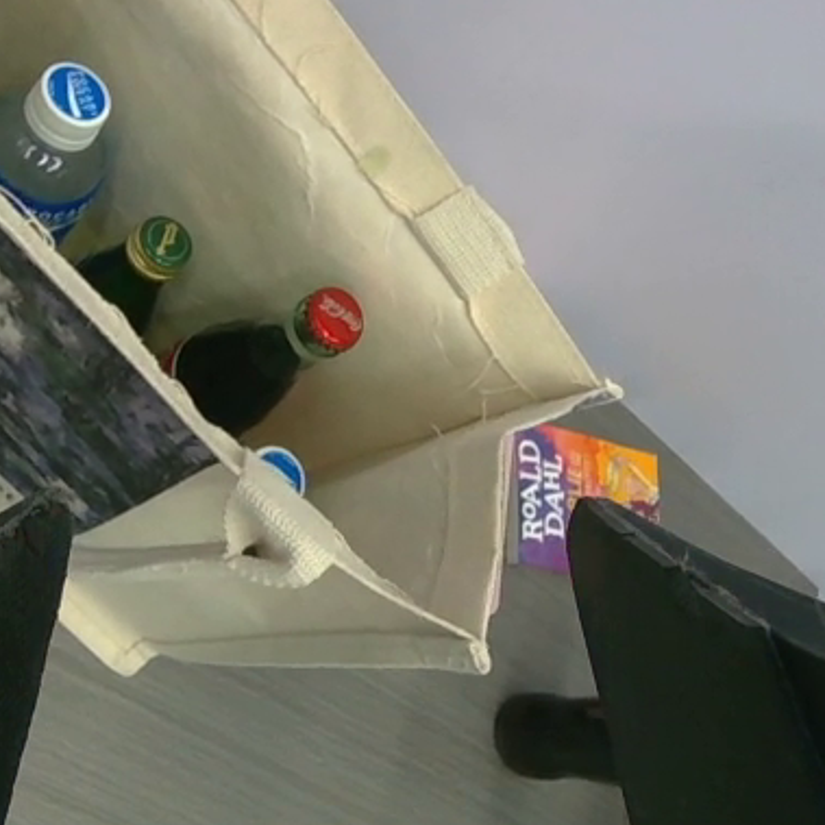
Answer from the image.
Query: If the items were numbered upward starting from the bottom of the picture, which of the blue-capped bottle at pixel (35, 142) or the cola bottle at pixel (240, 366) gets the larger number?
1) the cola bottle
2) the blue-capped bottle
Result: 2
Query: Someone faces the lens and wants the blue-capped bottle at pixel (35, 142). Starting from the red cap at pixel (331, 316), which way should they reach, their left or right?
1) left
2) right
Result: 2
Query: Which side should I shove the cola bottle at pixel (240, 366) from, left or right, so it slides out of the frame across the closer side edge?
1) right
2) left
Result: 1
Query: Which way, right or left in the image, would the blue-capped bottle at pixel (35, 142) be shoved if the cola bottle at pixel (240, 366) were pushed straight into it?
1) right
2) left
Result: 2
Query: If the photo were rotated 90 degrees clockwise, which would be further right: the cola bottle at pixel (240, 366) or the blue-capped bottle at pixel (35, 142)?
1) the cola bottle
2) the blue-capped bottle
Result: 2
